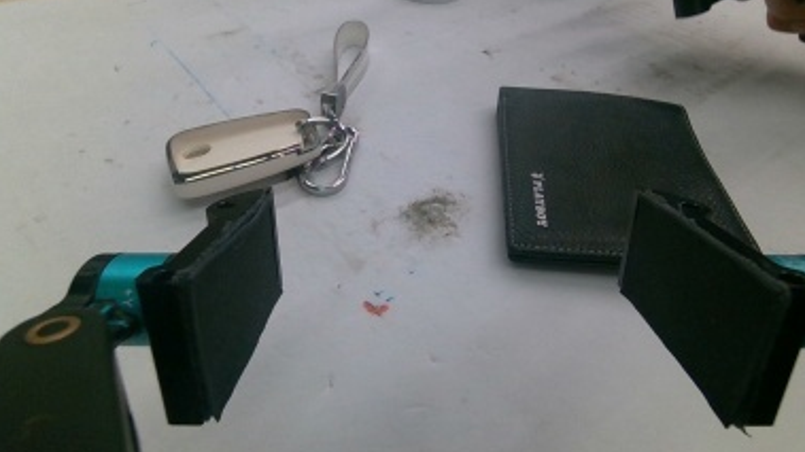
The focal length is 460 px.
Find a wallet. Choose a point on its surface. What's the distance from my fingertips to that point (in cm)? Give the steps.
Where the fingertips would meet: at (449, 240), depth ≈ 11.4 cm
Wallet: at (595, 147), depth ≈ 22.1 cm
Ahead = object depth − fingertip depth = 22.1 − 11.4 = 10.7 cm
Right of the fingertips ≈ 8.0 cm
Down from the fingertips ≈ -3.8 cm
Straight-line distance = √(ahead² + right² + down²) = √(10.7² + 8.0² + (-3.8)²) = 13.9 cm
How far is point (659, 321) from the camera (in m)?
0.092
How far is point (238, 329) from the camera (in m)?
0.082
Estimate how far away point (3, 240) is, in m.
0.183
